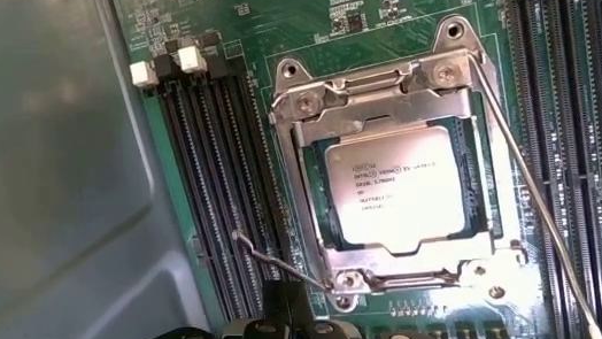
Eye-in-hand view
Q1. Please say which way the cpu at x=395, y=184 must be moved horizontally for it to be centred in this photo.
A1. Left.

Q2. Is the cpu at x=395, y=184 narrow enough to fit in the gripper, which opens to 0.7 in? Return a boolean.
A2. False

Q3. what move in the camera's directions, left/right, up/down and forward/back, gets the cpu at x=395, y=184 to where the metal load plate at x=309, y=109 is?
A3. Left: 1.2 in / up: 1.0 in / forward: 0.1 in.

